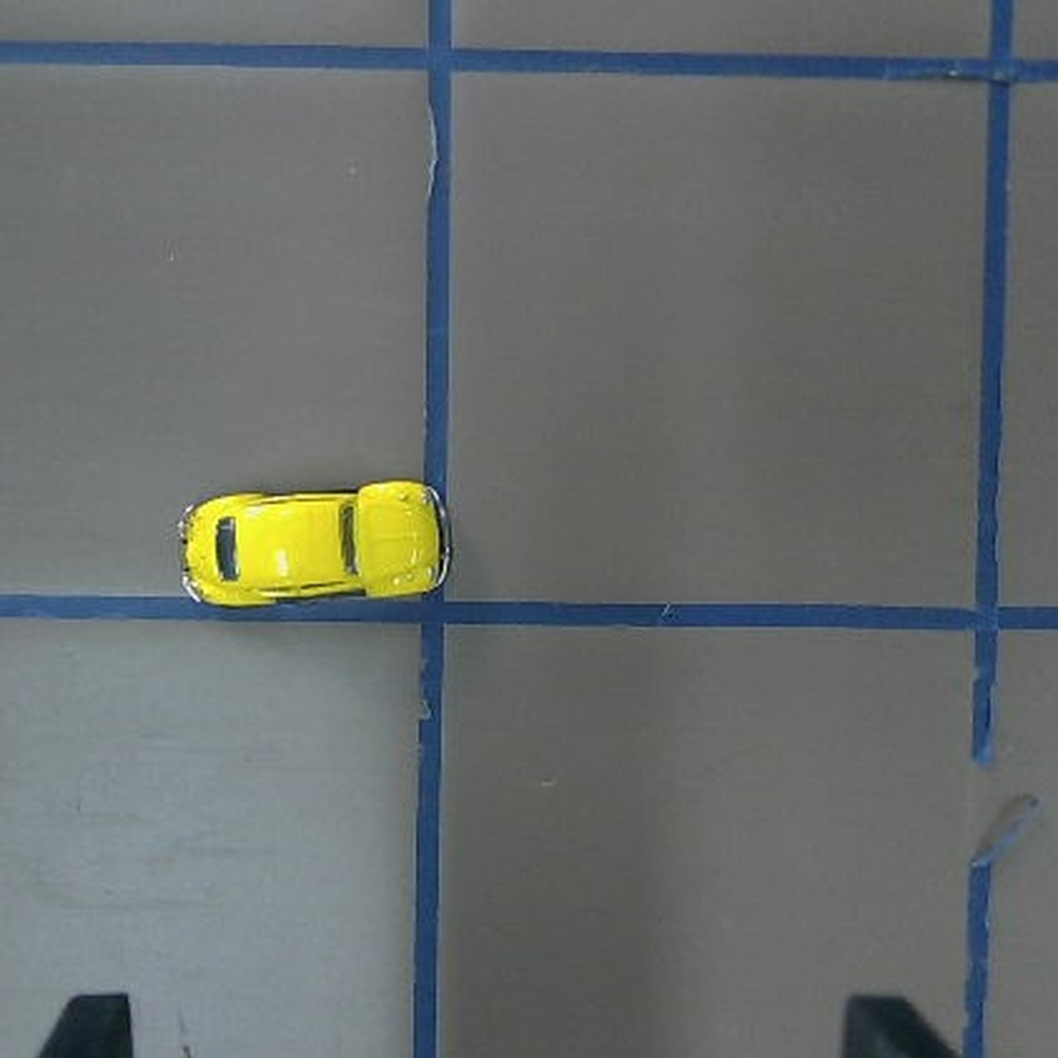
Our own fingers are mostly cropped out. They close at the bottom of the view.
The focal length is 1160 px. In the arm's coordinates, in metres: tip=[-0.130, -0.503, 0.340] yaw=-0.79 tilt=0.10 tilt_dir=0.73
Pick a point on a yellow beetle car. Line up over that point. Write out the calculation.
Yellow beetle car: pixel (256, 550)
Going straight down, the gripper lands at: (414, 734)
Gap right in the picture: about -0.063 m
Gap up in the picture: about 0.080 m
Picture right, in the arm's axes = (cos(yaw), sin(yaw)) = (cos(-0.79), sin(-0.79)) = (0.704, -0.710)
Picture up, in the arm's axes = (-sin(yaw), cos(yaw)) = (0.710, 0.704)
Move = gap right * picture right + gap up * picture up = -0.063 * (0.704, -0.710) + 0.080 * (0.710, 0.704) = (0.012, 0.101) m
Target = tip + move = (-0.130, -0.503) + (0.012, 0.101) = (-0.118, -0.402) m
Distance to move = sqrt(0.012^2 + 0.101^2) = 0.102 m
Lined up to begin with (within 0.02 m)? 0.102 >= 0.02, so no
